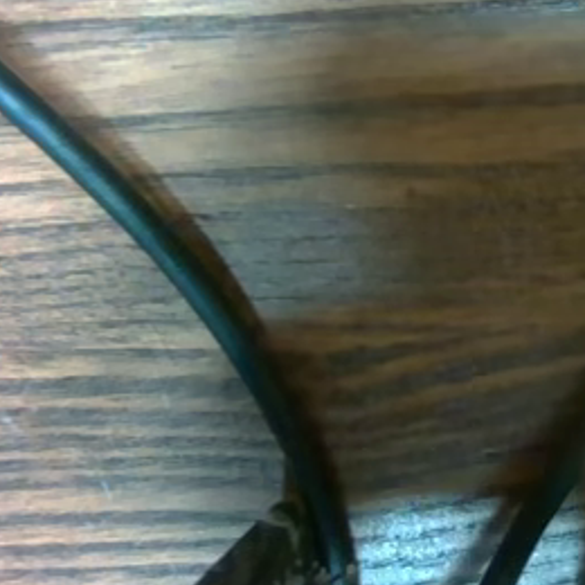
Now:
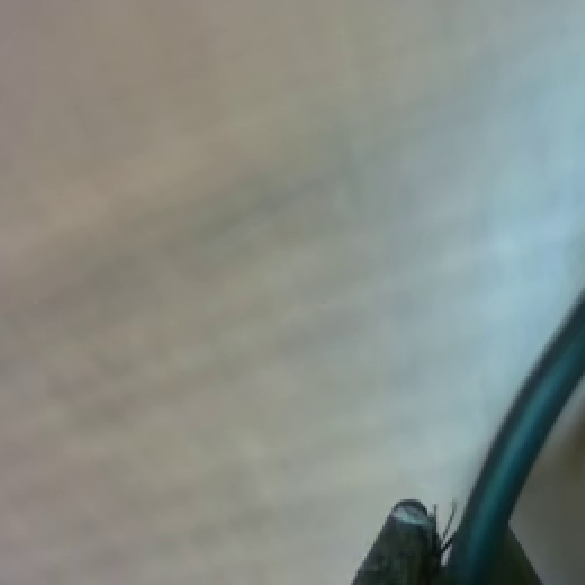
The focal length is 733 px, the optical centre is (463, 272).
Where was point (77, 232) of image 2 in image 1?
out of view
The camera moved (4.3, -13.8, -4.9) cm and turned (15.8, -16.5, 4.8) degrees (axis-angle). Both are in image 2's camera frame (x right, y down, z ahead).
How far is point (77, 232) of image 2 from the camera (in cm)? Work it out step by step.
Match in image 1: out of view, so can't triangulate
Estimated depth ≈ 14.4 cm
